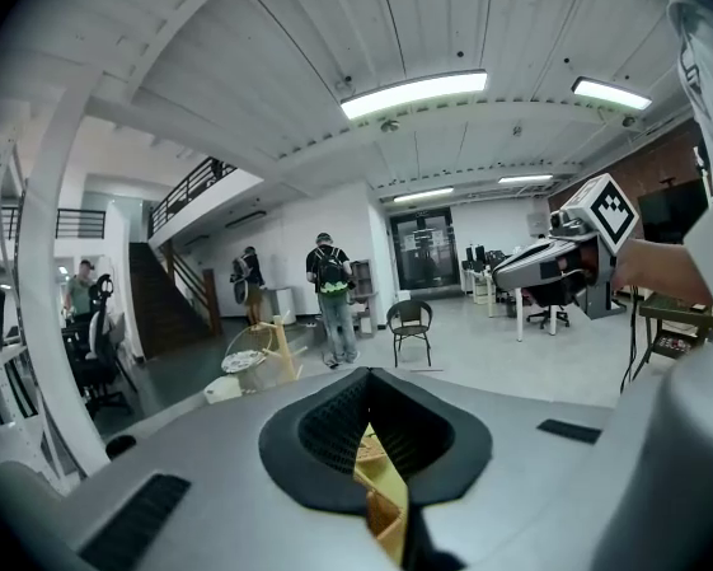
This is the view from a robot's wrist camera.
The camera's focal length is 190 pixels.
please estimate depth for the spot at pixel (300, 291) Its depth is about 3.94 meters.
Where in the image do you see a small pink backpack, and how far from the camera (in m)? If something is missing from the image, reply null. null
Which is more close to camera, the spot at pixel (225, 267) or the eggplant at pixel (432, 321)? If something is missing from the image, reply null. null
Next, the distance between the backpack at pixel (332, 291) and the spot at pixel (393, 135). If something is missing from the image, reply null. It's about 2.10 meters.
